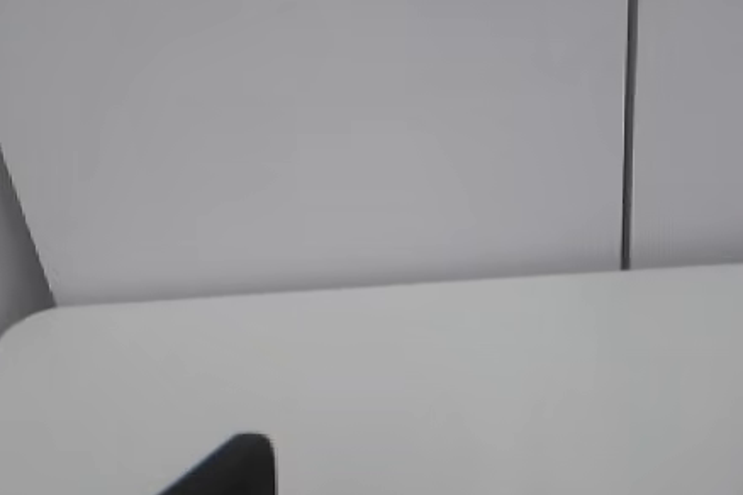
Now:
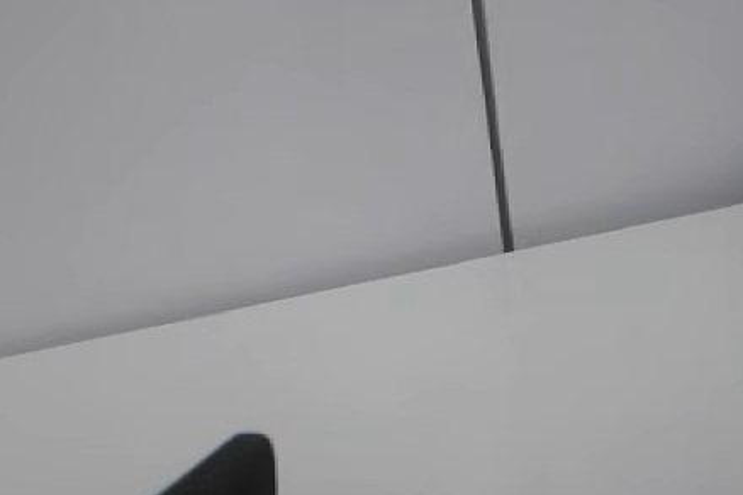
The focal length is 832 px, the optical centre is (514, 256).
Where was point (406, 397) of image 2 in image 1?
[526, 389]
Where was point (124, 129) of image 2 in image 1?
[317, 124]
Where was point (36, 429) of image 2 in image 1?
[219, 366]
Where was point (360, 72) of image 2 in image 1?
[521, 98]
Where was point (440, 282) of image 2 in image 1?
[560, 289]
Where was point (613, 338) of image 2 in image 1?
[711, 366]
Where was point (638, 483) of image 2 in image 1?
out of view
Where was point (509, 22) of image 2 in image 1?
[658, 71]
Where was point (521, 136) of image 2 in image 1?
[651, 170]
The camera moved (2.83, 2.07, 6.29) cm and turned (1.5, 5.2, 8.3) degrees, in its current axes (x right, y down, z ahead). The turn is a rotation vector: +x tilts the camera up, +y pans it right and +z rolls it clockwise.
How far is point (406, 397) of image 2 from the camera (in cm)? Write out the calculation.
In image 1: (526, 389)
Lens distortion: small
Corrected for the turn = (526, 389) rotated by (-1.5, -5.2, -8.3) degrees = (471, 414)
Disparity in x = 471 - 406 = 65 px
Pixels from centre = 471 - 514 = -43 px
Depth = (focal length × move right - pixels from centre × move ahead) / disparity = (832 × 2.83 - (-43) × 6.29) / 65 = (2354.56 - (-270.47)) / 65 = 2625.03 / 65 = 40.4 cm
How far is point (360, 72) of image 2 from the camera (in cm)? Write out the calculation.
In image 1: (521, 98)
Lens distortion: small
Corrected for the turn = (521, 98) rotated by (-1.5, -5.2, -8.3) degrees = (424, 126)
Disparity in x = 424 - 360 = 64 px
Pixels from centre = 424 - 514 = -90 px
Depth = (focal length × move right - pixels from centre × move ahead) / disparity = (832 × 2.83 - (-90) × 6.29) / 64 = (2354.56 - (-566.1)) / 64 = 2920.66 / 64 = 45.6 cm
